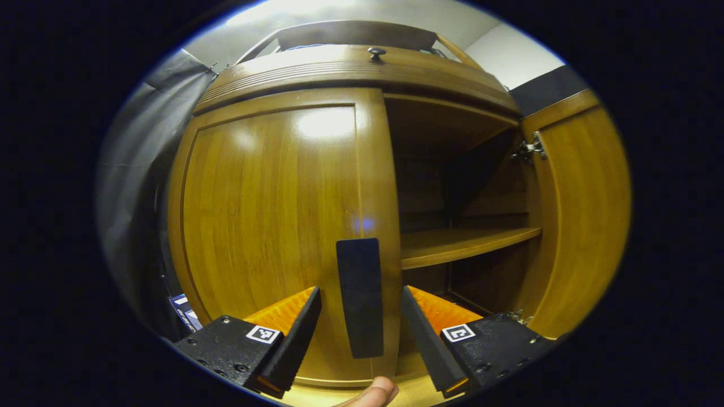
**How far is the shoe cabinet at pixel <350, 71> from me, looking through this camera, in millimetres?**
Maybe 154 mm.

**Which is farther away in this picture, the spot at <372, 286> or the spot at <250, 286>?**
Probably the spot at <250, 286>.

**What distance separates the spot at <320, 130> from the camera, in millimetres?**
Close to 154 mm.

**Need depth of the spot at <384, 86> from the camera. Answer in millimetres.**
I'd say 165 mm.

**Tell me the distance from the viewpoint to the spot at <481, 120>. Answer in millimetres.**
It's roughly 206 mm from the lens.

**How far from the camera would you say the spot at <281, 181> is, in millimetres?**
Roughly 144 mm from the viewpoint.

